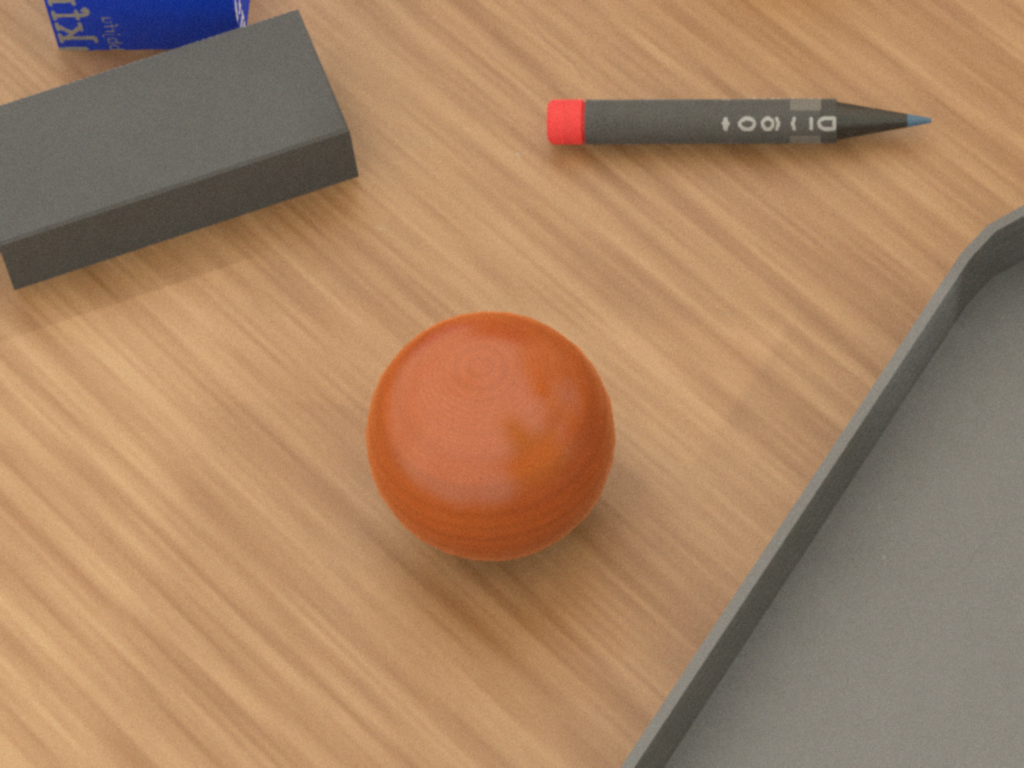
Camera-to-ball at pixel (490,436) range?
~70.4cm
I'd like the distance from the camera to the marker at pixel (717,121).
~80.1cm
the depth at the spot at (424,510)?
~71.5cm
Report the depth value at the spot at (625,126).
~80.3cm
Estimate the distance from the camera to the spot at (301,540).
~75.5cm
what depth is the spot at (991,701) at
~71.4cm
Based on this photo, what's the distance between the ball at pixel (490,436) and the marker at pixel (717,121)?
~13.5cm
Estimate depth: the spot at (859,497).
~74.6cm
